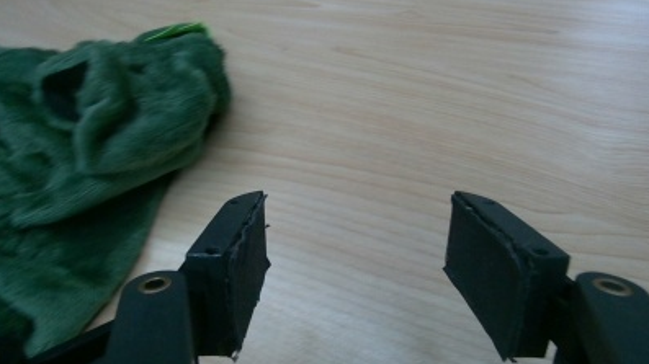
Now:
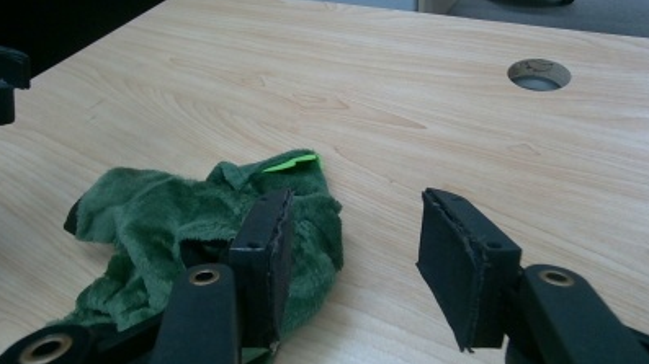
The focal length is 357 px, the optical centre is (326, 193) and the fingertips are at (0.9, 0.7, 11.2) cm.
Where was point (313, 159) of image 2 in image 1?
[198, 29]
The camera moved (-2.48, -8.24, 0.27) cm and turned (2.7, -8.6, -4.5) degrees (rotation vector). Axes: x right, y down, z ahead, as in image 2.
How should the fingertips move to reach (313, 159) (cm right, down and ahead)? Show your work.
In image 1: (198, 29)
Lens distortion: small
Without the rotation = (198, 29) rotated by (-2.7, 8.6, 4.5) degrees = (269, 48)
Shift in y = 48 - 159 = -111 px
Pixels from centre = 48 - 193 = -145 px
Depth = (focal length × move down - pixels from centre × move ahead) / shift = (357 × (-8.24) - (-145) × 0.27) / (-111) = (-2941.68 - (-39.15)) / (-111) = -2902.53 / (-111) = 26.1 cm
Right of the camera = (x - centre x) × depth / focal length = (313 - 326) × 26.1 / 357 = -1.0 cm
Down from the camera = (y - centre y) × depth / focal length = (159 - 193) × 26.1 / 357 = -2.5 cm
Offset = (right, down, depth) - fingertips = (-1.0, -2.5, 26.1) - (0.9, 0.7, 11.2) = (-1.9, -3.2, 14.9) cm
Between the fingers? no
